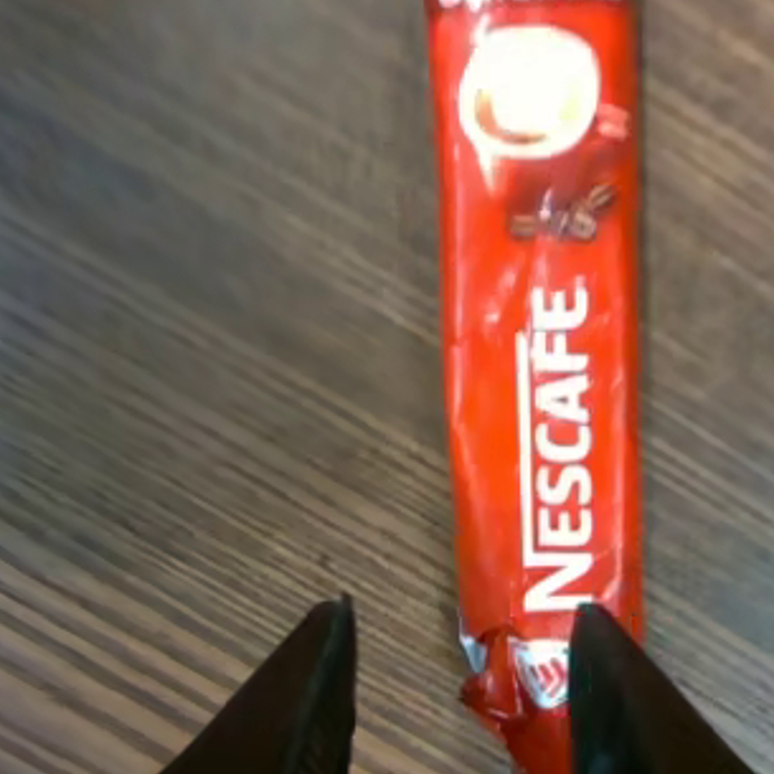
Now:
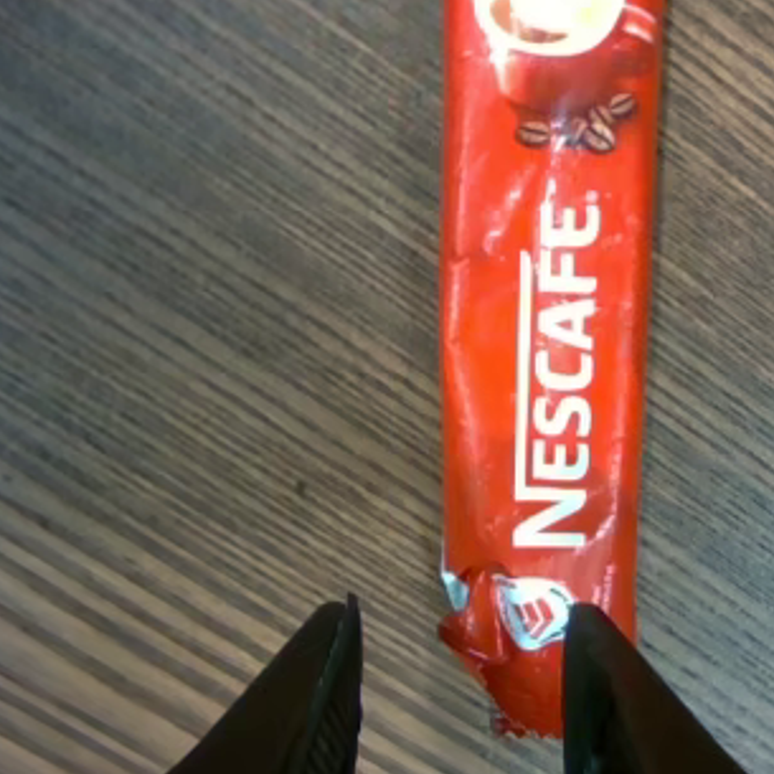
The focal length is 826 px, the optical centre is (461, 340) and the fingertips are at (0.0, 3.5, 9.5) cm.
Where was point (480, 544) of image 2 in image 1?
[494, 608]
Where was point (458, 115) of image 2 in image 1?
[451, 213]
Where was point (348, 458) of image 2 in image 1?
[367, 531]
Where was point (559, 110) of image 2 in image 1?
[543, 204]
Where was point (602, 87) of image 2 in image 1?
[582, 181]
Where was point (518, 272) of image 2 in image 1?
[515, 353]
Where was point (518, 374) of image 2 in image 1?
[520, 447]
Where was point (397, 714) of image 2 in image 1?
[424, 773]
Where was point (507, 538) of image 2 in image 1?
[519, 602]
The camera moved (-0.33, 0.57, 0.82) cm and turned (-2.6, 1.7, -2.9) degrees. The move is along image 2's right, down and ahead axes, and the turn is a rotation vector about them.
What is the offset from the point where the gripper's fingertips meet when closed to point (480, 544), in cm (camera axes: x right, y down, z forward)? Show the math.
Same point in image 1: (494, 608)
Lens distortion: small
Corrected for the turn = (494, 608) rotated by (2.6, -1.7, 2.9) degrees = (457, 568)
Disparity in y = 568 - 544 = 24 px
Pixels from centre = 568 - 340 = 228 px
Depth = (focal length * move down - pixels from centre * move ahead) / disparity = (826 * 0.57 - 228 * 0.82) / 24 = (470.82 - 186.96) / 24 = 283.86 / 24 = 11.8 cm
Right of the camera = (x - centre x) * depth / focal length = (480 - 461) * 11.8 / 826 = 0.3 cm
Down from the camera = (y - centre y) * depth / focal length = (544 - 340) * 11.8 / 826 = 2.9 cm
From the fingertips = (right, down, depth) - fingertips = (0.3, 2.9, 11.8) - (0.0, 3.5, 9.5) = (0.3, -0.6, 2.3) cm
Would closing now pinch that exact spot? no
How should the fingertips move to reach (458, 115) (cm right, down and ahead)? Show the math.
Same point in image 1: (451, 213)
Lens distortion: small
Corrected for the turn = (451, 213) rotated by (2.6, -1.7, 2.9) degrees = (434, 173)
Disparity in y = 173 - 115 = 58 px
Pixels from centre = 173 - 340 = -167 px
Depth = (focal length * move down - pixels from centre * move ahead) / disparity = (826 * 0.57 - (-167) * 0.82) / 58 = (470.82 - (-136.94)) / 58 = 607.76 / 58 = 10.5 cm
Right of the camera = (x - centre x) * depth / focal length = (458 - 461) * 10.5 / 826 = 0.0 cm
Down from the camera = (y - centre y) * depth / focal length = (115 - 340) * 10.5 / 826 = -2.9 cm
From the fingertips = (right, down, depth) - fingertips = (0.0, -2.9, 10.5) - (0.0, 3.5, 9.5) = (0.0, -6.4, 1.0) cm
Would closing now pinch that exact spot? no
